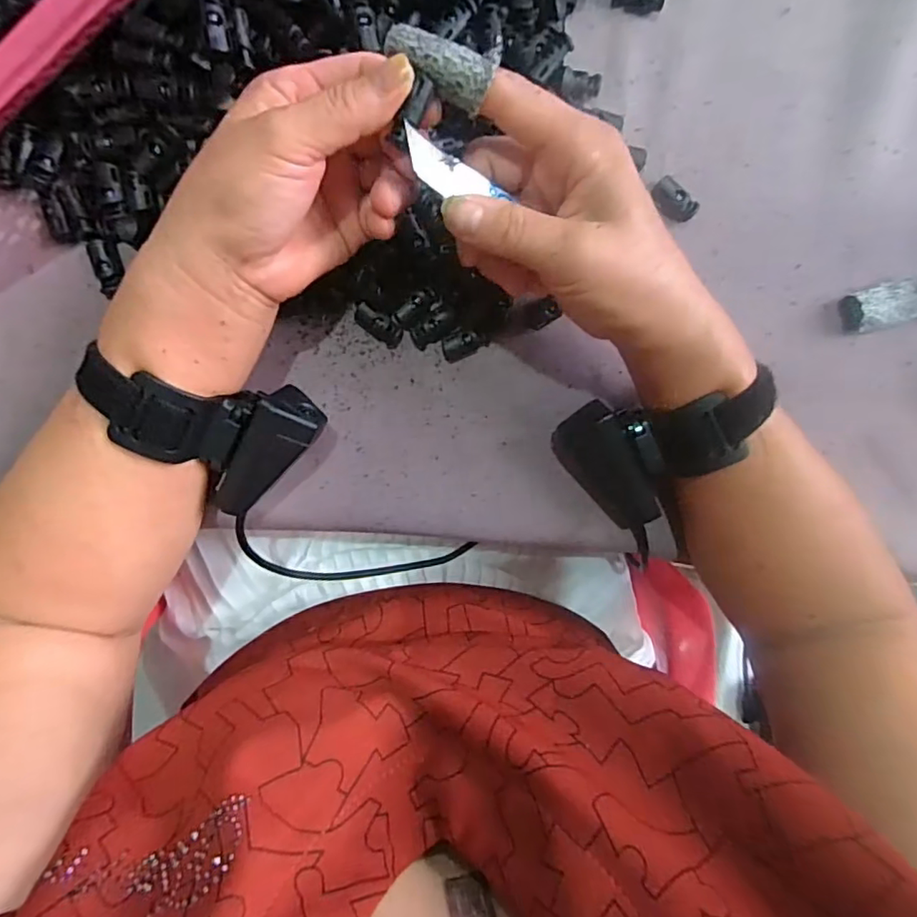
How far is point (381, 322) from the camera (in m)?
0.317
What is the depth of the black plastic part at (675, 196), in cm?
32.5
